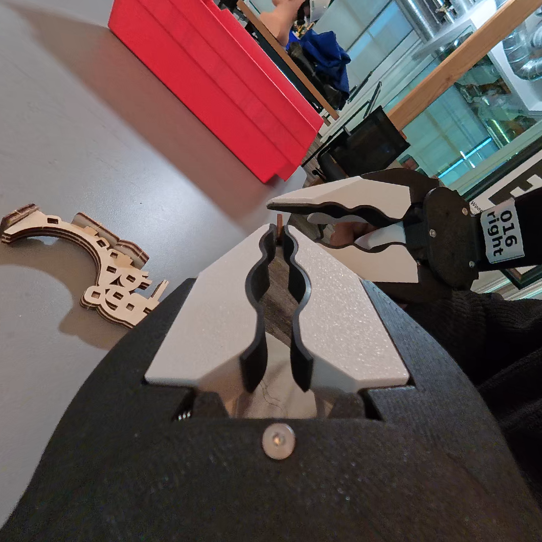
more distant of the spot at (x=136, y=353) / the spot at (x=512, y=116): the spot at (x=512, y=116)
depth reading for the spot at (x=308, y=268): 10 cm
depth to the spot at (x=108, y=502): 5 cm
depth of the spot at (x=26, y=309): 12 cm
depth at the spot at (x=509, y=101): 375 cm
